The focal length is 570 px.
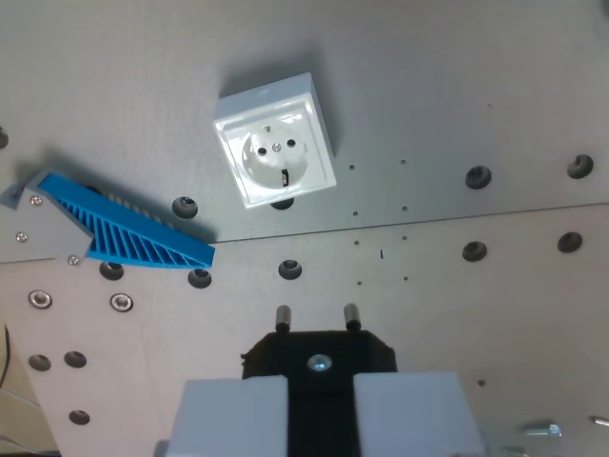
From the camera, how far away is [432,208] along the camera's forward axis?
16.65 inches

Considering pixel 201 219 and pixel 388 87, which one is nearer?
pixel 388 87

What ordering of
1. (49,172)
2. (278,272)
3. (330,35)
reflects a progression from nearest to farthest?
(330,35), (49,172), (278,272)

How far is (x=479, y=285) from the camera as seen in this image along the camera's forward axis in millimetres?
456

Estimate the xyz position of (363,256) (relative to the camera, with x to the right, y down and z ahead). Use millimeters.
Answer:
(47, 18, 442)

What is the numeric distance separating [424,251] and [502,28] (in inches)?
6.45

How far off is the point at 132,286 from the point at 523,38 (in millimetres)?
326

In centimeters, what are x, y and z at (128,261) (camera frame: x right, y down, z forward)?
(-11.8, 1.9, 39.9)

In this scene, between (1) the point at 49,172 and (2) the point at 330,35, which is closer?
(2) the point at 330,35

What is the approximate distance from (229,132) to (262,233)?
0.11 m

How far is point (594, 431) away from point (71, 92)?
20.55 inches

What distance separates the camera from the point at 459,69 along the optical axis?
376mm

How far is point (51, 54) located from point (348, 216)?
0.729ft

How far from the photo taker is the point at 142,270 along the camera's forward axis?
445mm

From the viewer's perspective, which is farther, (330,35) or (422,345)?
(422,345)

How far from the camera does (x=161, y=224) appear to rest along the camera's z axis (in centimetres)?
41.8

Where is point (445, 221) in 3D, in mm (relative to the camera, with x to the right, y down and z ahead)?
(106, -9, 428)

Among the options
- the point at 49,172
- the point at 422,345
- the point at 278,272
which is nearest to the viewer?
the point at 49,172

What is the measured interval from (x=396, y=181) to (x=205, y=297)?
0.17 metres

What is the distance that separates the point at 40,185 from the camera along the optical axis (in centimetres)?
38.0

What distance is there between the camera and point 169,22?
361mm

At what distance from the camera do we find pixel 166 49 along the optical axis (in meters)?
0.37

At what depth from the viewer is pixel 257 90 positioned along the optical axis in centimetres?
37.0
